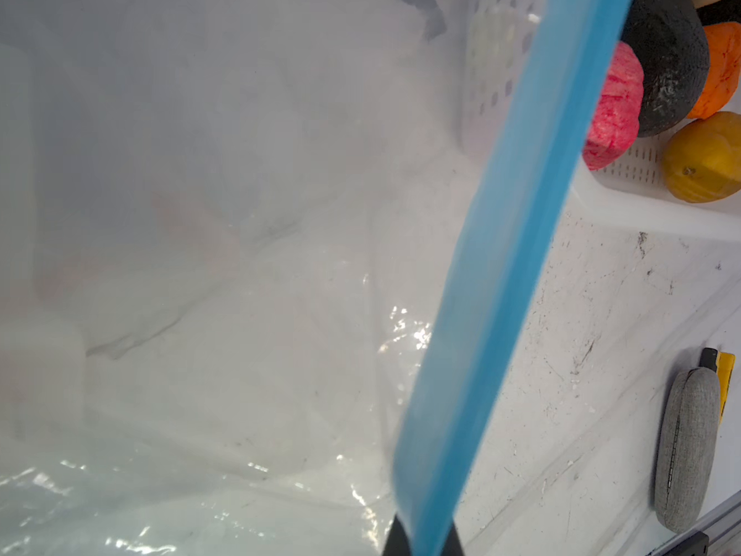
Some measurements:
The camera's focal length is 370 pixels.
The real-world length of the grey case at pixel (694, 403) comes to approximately 160 mm.
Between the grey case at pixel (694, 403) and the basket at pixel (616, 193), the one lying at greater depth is the grey case.
